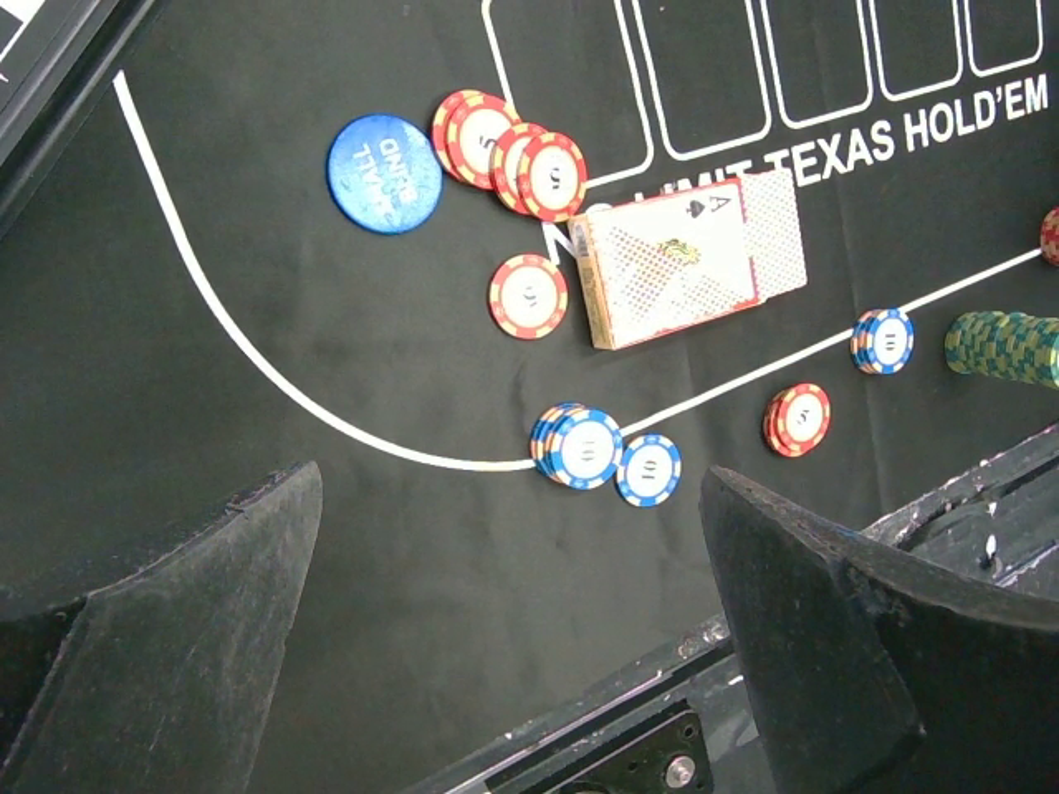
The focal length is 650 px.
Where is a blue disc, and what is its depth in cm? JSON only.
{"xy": [384, 169], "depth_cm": 27.6}
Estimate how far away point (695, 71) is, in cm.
33.0
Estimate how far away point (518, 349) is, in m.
0.32
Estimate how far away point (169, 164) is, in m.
0.25
